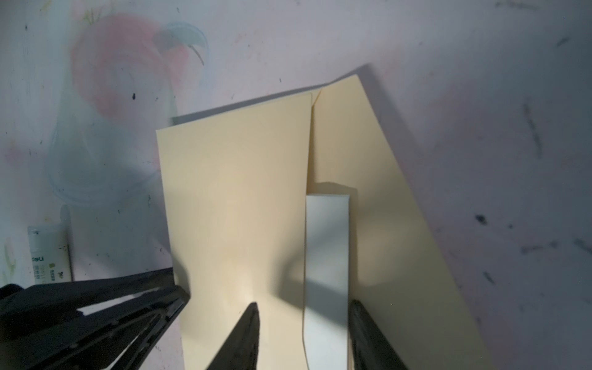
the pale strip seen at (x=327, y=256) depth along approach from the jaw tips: 0.9 cm
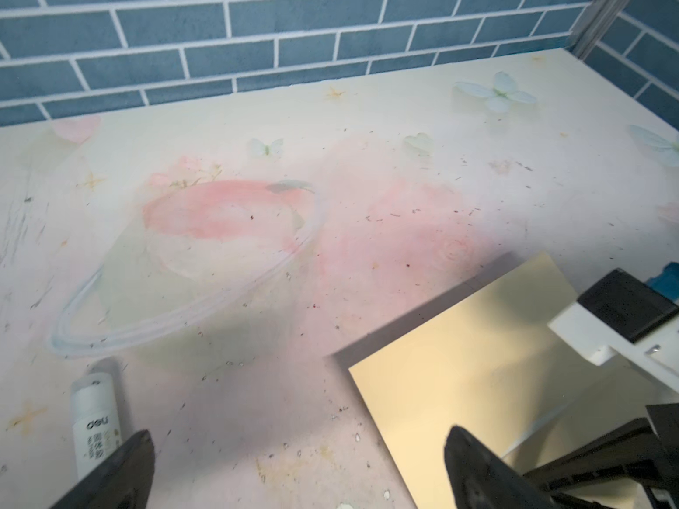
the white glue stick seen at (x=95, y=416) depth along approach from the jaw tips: 7.2 cm
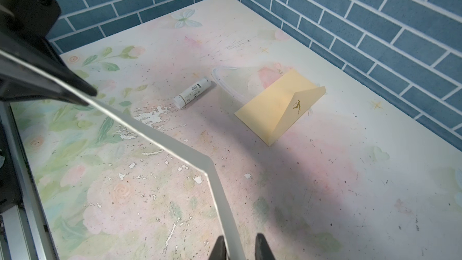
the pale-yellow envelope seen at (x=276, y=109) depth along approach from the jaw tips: 34.7 cm
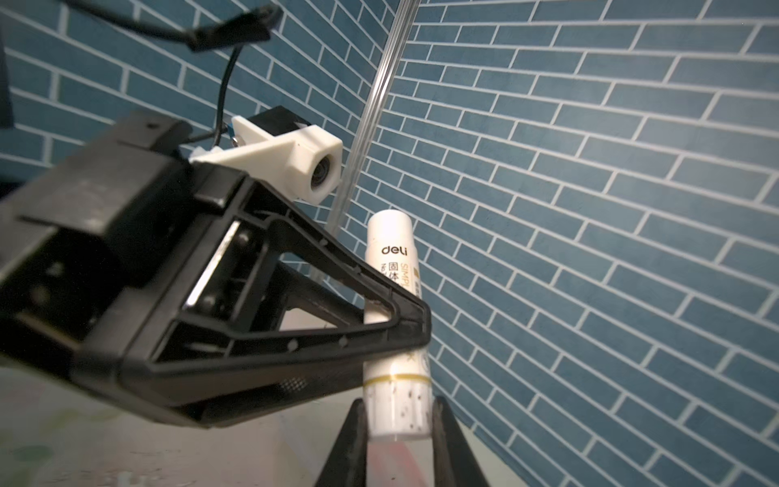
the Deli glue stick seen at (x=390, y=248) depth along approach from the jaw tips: 4.7 cm
